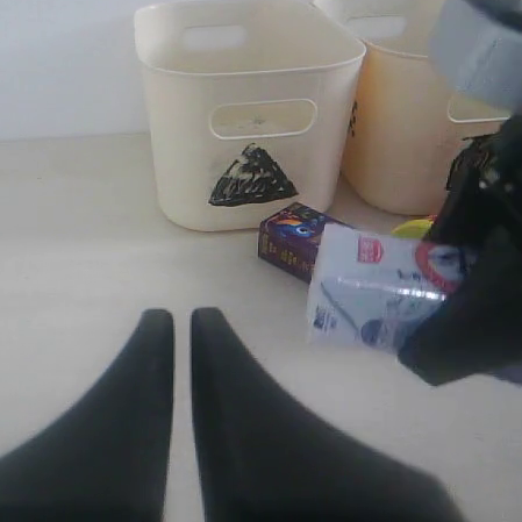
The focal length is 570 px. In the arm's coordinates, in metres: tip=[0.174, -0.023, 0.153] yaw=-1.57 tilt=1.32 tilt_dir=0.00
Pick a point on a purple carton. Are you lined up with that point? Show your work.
Purple carton: pixel (291, 234)
Where the gripper would land if it went straight down: below the picture
Offset right in the picture: about 0.077 m
Offset up in the picture: about 0.260 m
Picture right, in the arm's axes = (cos(yaw), sin(yaw)) = (cos(-1.57), sin(-1.57)) = (0.001, -1.000)
Picture up, in the arm's axes = (-sin(yaw), cos(yaw)) = (1.000, 0.001)
Move = offset right * picture right + offset up * picture up = 0.077 * (0.001, -1.000) + 0.260 * (1.000, 0.001) = (0.260, -0.077) m
New position = tip + move = (0.174, -0.023) + (0.260, -0.077) = (0.434, -0.100) m
Length of the move = sqrt(0.260^2 + (-0.077)^2) = 0.271 m
Lined up (within 0.02 m)? 0.271 >= 0.02, so no
